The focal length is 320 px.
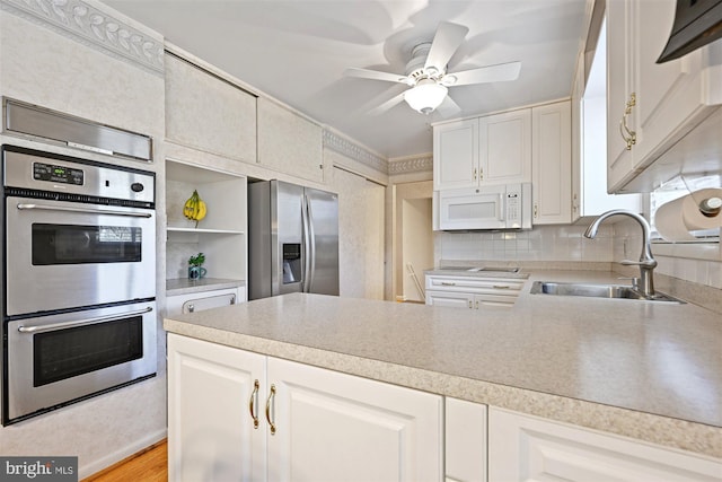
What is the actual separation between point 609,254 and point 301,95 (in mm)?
3191

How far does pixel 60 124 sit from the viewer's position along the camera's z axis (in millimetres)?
1543

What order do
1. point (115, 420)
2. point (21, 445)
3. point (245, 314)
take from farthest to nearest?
point (115, 420) → point (21, 445) → point (245, 314)

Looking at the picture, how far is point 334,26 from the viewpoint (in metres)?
1.93

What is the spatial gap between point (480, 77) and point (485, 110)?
1238mm

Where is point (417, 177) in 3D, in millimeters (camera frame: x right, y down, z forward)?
(849, -941, 4809)

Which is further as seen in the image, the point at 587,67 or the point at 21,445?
the point at 587,67

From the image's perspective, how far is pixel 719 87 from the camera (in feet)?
1.68

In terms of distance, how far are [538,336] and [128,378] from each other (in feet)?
6.72

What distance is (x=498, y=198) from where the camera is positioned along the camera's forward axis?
312cm

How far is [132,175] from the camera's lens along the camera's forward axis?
1.79 m

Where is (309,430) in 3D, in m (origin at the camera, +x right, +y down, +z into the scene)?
(-0.12, 0.45, 0.77)

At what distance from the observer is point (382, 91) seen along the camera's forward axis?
108 inches

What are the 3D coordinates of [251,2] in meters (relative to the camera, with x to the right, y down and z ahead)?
(-0.59, -1.29, 1.75)

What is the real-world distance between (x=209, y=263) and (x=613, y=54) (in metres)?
2.83

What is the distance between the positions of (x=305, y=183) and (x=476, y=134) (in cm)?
178

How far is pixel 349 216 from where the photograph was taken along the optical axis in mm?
4094

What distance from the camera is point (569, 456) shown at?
1.69 feet

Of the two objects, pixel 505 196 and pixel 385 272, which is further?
pixel 385 272

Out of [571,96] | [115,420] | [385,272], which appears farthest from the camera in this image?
[385,272]

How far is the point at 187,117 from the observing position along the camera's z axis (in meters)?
2.17

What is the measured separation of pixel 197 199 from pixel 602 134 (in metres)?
3.01

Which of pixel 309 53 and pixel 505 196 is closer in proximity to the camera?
pixel 309 53
